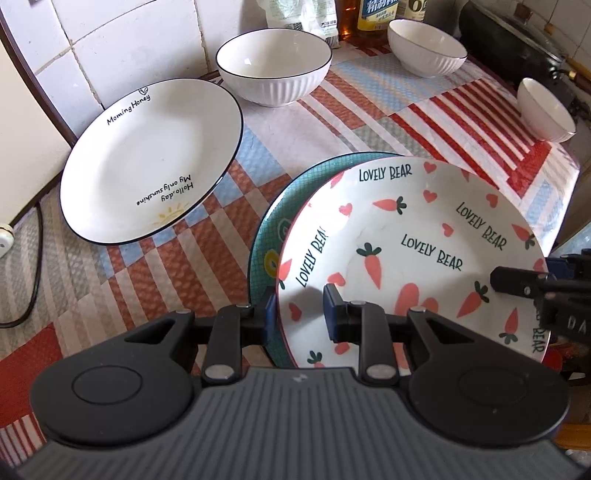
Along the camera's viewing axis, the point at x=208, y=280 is 196 mm out.
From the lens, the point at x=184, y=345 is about 77 mm away.
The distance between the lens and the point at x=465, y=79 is 339 mm.
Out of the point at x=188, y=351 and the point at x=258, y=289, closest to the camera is the point at x=188, y=351.
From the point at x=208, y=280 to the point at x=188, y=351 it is 121 mm.
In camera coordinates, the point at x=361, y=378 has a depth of 60 mm.
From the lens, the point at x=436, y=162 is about 189 mm away.
